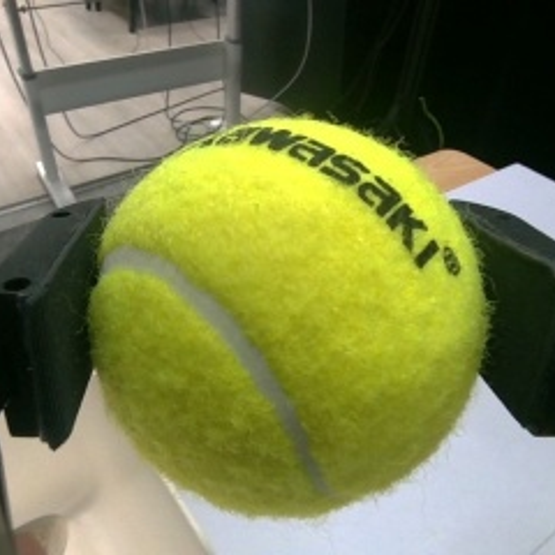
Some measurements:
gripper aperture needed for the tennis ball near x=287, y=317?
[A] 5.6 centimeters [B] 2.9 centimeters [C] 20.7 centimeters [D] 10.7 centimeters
[A] 5.6 centimeters
